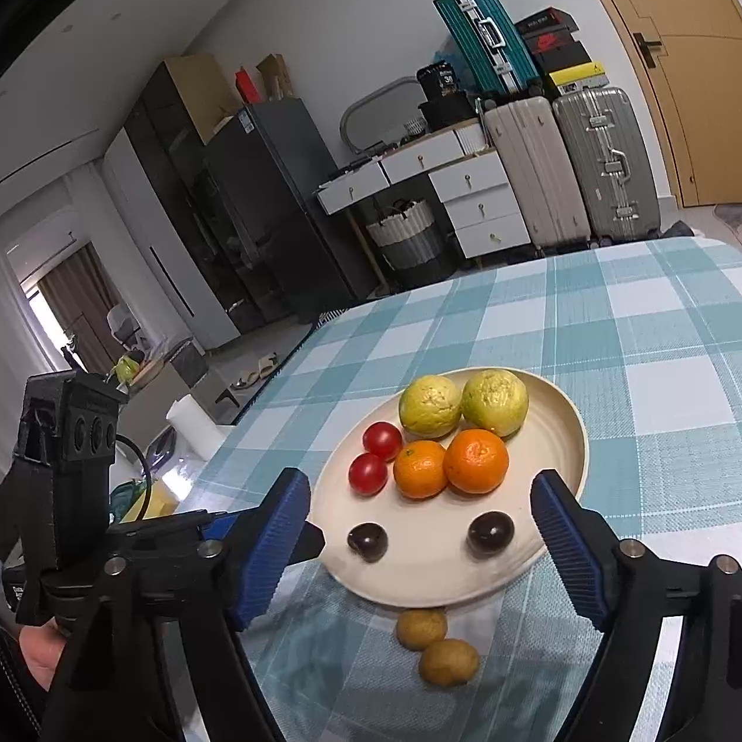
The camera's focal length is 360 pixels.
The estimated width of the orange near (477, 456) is 3.8 centimeters.
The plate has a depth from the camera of 20.0 centimeters.
